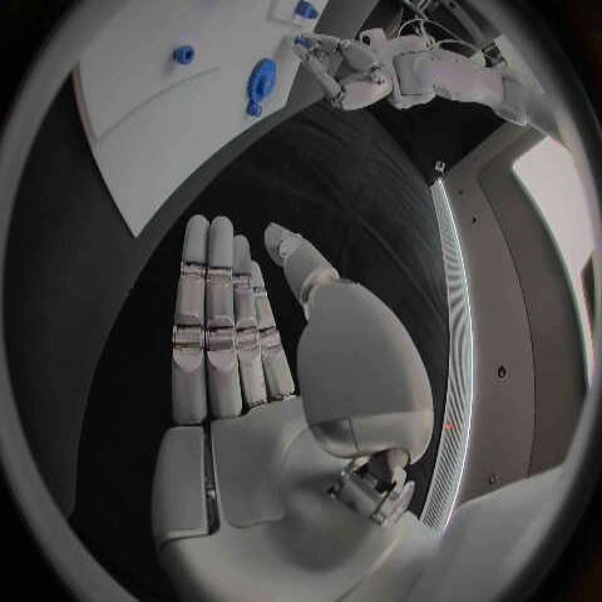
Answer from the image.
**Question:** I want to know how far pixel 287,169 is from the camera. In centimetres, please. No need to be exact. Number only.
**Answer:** 80

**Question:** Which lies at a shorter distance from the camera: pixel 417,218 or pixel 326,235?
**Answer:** pixel 326,235

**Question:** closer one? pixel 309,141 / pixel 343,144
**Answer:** pixel 309,141

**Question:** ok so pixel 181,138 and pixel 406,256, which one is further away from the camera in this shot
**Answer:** pixel 406,256

